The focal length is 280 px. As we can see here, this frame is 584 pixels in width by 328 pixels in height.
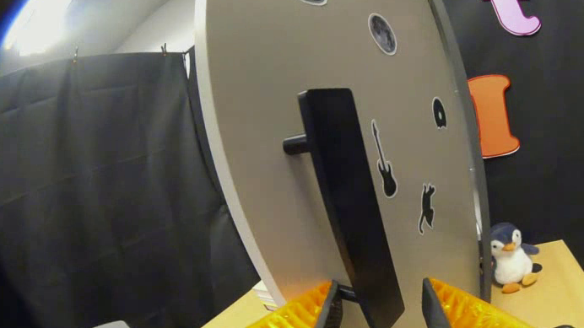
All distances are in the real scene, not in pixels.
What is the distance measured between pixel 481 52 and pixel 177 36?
6.086ft

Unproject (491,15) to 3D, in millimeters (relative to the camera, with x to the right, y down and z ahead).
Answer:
(673, -655, 679)

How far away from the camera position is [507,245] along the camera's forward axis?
56.1 cm

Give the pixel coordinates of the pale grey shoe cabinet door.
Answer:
(267,65)

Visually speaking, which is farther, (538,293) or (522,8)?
(522,8)

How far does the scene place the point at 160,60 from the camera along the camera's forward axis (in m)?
1.290

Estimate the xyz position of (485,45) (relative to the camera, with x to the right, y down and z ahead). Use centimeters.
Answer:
(65.3, -51.2, 72.6)

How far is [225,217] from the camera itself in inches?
52.45

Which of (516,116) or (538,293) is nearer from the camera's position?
(538,293)

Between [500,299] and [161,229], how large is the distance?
4.367 feet

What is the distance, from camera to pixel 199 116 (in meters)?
1.402

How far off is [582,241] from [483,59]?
92.5 cm

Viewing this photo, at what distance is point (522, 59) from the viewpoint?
0.650 m

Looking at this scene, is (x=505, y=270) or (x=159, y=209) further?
(x=159, y=209)

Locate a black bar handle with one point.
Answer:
(351, 208)

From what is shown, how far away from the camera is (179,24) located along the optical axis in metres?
1.656

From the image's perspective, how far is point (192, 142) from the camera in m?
1.353

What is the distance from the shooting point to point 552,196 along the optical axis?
0.655 meters

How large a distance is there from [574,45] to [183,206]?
181.2 cm
